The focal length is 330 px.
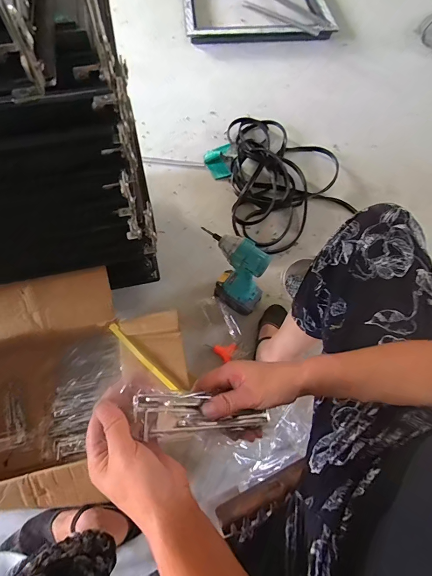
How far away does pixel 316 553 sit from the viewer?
387mm

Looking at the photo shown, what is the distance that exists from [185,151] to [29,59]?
109.9 cm

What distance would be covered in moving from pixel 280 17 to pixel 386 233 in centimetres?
181.1

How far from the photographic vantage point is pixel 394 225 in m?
0.530

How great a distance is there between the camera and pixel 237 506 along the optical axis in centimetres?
52.5

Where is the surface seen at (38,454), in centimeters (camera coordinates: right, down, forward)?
(-41.6, 38.6, 77.4)

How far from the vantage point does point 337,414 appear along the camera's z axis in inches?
20.00

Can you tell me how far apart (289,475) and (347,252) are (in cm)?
37.1

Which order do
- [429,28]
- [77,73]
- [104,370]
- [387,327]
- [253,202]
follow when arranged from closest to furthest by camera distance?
1. [77,73]
2. [387,327]
3. [104,370]
4. [253,202]
5. [429,28]

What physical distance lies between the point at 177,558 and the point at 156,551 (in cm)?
1.8

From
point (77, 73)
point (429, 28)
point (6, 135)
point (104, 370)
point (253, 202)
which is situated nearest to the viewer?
point (77, 73)

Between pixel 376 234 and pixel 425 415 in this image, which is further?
pixel 376 234

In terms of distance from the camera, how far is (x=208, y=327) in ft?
3.037

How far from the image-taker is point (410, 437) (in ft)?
1.460

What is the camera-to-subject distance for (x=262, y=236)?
3.617 feet

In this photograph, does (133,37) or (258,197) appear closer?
(258,197)

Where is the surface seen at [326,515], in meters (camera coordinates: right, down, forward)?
(0.124, 0.258, 0.402)

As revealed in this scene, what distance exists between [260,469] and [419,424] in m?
0.398

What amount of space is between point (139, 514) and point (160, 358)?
1.475 ft

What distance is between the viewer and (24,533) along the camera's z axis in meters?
0.672

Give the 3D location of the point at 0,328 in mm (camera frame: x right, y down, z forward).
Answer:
(-494, 90, 730)

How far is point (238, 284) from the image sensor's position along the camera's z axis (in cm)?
88.9

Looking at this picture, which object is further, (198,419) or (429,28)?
(429,28)
